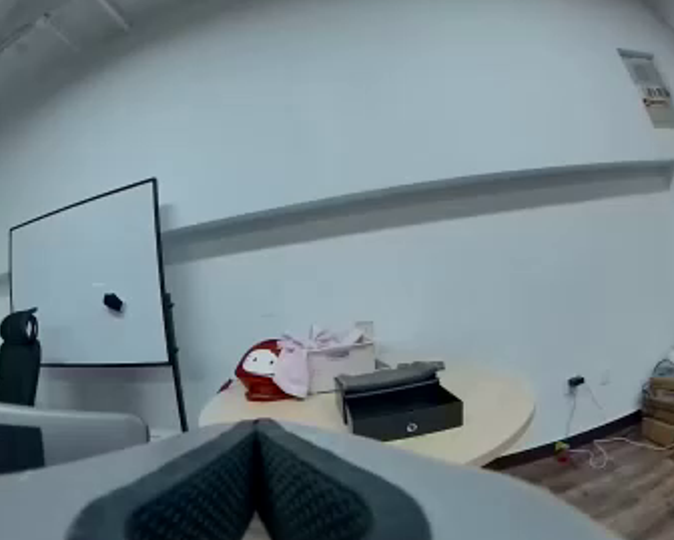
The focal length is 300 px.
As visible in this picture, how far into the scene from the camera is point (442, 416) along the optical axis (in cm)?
60.0

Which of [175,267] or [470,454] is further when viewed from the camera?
[175,267]

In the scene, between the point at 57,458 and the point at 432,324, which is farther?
the point at 432,324

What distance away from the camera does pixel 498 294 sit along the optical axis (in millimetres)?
1470

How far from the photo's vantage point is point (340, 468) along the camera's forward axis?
2.97 inches

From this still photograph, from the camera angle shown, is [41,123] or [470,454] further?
[41,123]

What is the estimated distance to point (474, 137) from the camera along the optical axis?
1375 mm

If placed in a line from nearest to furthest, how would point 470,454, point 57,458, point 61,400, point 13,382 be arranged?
point 57,458 < point 470,454 < point 13,382 < point 61,400

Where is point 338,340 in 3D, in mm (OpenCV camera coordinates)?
(9, 267, 1154)

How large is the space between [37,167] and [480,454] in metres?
2.677

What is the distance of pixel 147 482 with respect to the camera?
0.181ft

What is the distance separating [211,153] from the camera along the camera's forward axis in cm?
137.3

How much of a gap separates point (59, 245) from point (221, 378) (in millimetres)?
1168

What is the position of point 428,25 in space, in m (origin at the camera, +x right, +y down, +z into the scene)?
(0.563, -1.305, 1.424)

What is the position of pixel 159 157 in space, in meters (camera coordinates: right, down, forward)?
(-0.919, -0.619, 1.373)

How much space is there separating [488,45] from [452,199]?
0.896m

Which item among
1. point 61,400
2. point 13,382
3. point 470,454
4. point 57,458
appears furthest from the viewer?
point 61,400

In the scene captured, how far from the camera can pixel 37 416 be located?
0.066m

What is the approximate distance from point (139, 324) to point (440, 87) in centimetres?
183.7

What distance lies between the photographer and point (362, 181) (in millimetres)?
1359

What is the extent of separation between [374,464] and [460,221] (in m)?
1.556

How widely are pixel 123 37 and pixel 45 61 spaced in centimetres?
78.7

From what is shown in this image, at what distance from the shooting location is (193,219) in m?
1.344
